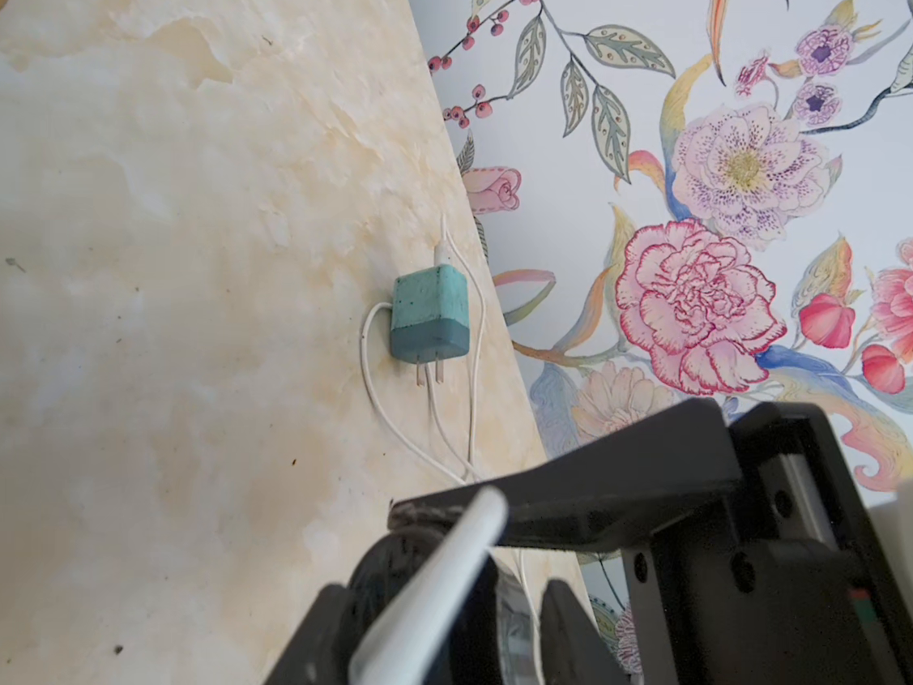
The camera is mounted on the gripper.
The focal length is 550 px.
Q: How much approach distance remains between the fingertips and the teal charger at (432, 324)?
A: Around 0.202 m to go.
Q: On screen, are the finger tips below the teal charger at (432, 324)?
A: Yes.
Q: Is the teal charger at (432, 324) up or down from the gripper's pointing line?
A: Move down.
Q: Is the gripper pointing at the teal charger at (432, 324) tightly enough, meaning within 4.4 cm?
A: No.
